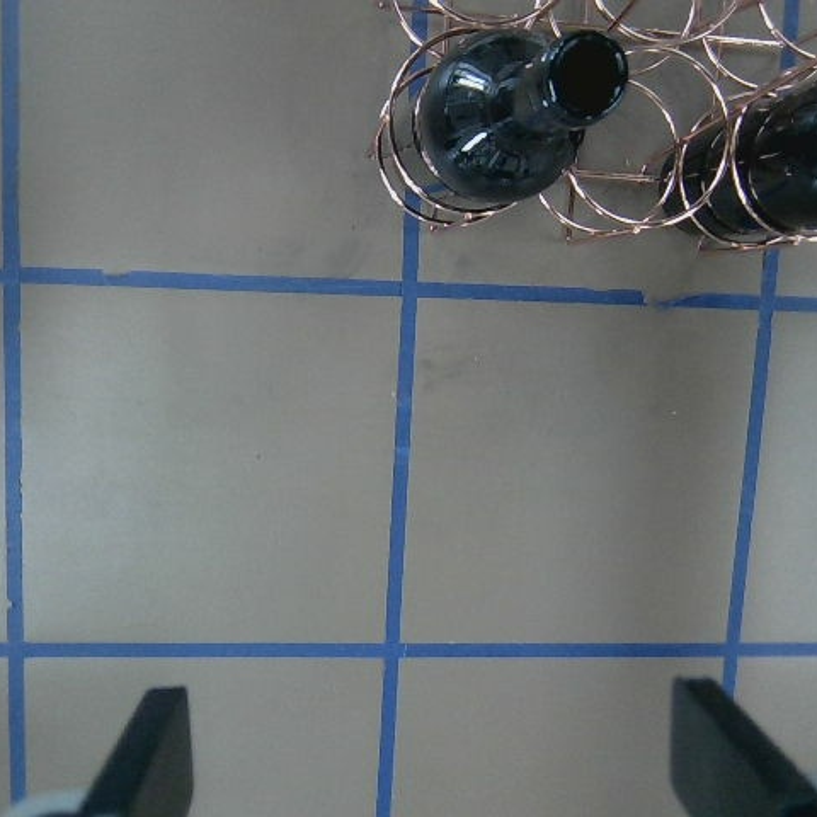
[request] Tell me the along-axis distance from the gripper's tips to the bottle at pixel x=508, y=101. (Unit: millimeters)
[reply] ~159 millimeters
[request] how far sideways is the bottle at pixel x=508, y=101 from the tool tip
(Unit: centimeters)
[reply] right 4.2 centimeters
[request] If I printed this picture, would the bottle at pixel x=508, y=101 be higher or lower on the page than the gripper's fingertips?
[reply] higher
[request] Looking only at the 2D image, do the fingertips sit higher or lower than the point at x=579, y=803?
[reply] higher
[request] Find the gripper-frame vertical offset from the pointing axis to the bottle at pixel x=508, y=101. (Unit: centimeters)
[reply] up 15.8 centimeters
